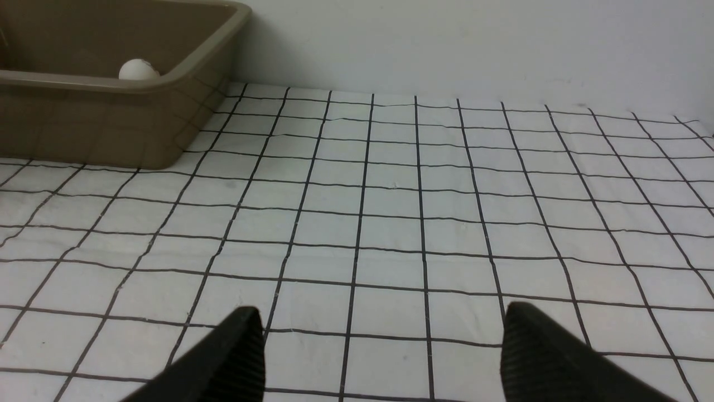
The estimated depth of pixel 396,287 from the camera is 33cm.
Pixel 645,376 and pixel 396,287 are 15cm apart.
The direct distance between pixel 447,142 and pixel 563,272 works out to 19cm.
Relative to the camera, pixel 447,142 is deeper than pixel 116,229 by 12cm.
